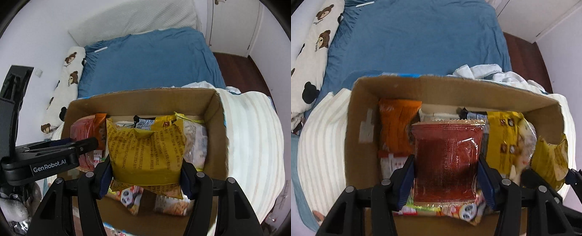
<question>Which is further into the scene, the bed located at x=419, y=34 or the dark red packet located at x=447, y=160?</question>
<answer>bed</answer>
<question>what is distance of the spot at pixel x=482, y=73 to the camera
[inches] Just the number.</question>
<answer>20</answer>
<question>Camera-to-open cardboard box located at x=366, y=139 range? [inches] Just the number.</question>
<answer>7</answer>
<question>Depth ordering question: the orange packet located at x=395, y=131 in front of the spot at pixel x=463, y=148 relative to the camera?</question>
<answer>No.</answer>
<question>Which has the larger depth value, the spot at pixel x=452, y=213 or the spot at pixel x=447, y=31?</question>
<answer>spot at pixel x=447, y=31</answer>
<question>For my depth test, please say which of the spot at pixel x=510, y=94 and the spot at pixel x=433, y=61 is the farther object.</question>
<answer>spot at pixel x=433, y=61</answer>
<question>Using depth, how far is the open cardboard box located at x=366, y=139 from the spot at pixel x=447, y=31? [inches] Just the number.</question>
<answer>30</answer>
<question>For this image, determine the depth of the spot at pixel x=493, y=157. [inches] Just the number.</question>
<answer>8</answer>
